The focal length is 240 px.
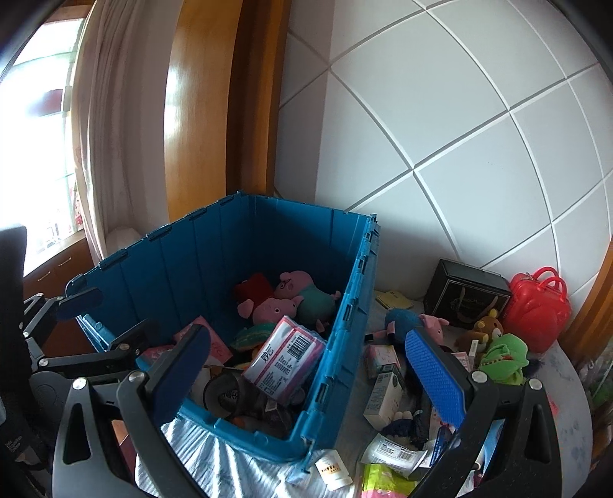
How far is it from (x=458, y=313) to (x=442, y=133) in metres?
0.565

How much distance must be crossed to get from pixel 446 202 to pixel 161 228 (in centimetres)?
77.5

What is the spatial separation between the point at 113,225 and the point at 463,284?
1694mm

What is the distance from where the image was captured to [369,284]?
1.127ft

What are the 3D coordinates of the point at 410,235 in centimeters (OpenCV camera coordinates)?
(34.4, -7.9, 72.0)

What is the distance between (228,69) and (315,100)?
0.291 m

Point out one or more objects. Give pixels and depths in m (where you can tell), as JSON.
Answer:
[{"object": "white bottle", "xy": [333, 469]}, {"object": "green plush", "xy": [502, 358]}, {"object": "black box", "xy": [466, 293], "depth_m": 0.601}, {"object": "red case", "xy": [536, 312]}]

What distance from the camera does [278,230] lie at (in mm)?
695

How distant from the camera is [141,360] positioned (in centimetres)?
18.0

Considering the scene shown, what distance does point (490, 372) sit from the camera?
367 millimetres

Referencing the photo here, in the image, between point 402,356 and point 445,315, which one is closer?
point 402,356

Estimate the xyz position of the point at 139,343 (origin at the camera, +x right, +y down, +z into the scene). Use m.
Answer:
(-0.115, 0.058, 0.125)

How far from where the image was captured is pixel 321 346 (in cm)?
31.0

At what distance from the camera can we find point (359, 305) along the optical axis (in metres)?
0.291

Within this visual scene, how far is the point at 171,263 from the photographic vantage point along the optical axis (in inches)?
17.39

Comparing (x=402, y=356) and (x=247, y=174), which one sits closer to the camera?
(x=402, y=356)

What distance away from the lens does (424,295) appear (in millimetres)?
795

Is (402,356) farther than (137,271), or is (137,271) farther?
(402,356)
